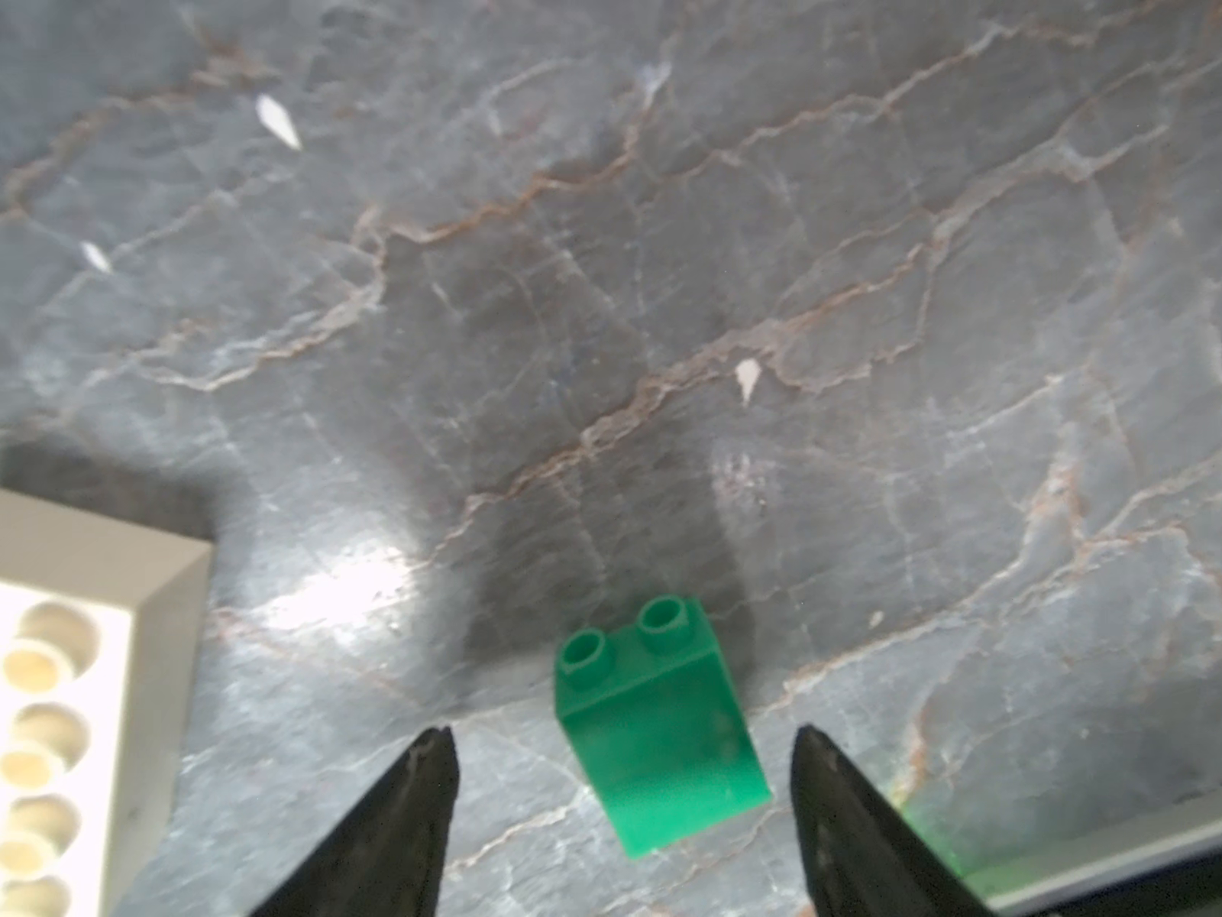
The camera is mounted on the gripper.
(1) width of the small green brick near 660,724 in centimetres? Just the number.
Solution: 3.1
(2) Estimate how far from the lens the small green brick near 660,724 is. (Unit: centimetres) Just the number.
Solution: 9.4
